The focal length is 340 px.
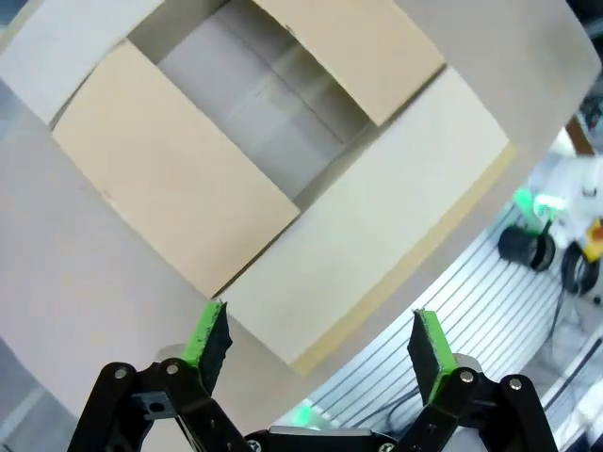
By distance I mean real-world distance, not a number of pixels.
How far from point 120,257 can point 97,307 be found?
8.5 cm

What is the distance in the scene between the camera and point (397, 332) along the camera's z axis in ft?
2.030

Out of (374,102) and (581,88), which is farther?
(581,88)

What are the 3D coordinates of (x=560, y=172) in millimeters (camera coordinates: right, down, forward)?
(512, -115, 534)

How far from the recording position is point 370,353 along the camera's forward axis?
617 millimetres

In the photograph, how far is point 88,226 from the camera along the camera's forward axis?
1.284 ft

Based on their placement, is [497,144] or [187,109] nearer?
[187,109]

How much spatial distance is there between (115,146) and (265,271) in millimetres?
187

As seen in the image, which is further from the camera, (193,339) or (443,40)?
(443,40)

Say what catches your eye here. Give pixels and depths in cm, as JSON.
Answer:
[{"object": "box", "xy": [180, 180], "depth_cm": 29.2}]

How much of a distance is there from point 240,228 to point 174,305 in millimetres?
190

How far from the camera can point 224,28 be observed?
1.221 feet

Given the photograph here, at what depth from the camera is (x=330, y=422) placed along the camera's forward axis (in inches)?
24.28

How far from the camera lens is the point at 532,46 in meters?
0.426

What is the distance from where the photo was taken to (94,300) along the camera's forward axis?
40.6cm

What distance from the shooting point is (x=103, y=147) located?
0.281m

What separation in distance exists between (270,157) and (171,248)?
0.547 ft

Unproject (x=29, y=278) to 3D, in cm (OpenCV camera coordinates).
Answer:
(-40.2, 7.0, 38.8)
